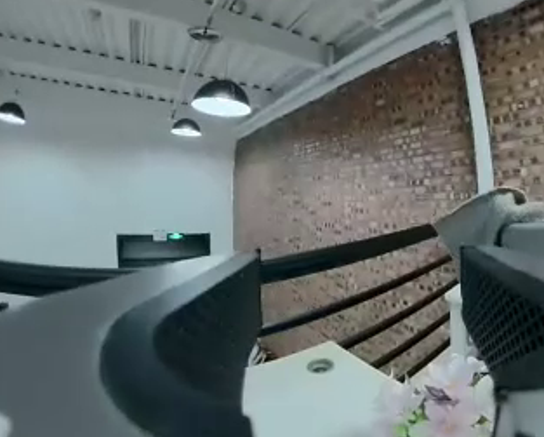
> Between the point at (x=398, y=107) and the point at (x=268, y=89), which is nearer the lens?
The point at (x=398, y=107)
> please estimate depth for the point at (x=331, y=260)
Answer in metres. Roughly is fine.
1.0 m
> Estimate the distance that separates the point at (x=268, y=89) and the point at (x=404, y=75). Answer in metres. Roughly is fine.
3.3 m
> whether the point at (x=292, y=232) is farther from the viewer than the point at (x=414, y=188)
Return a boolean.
True
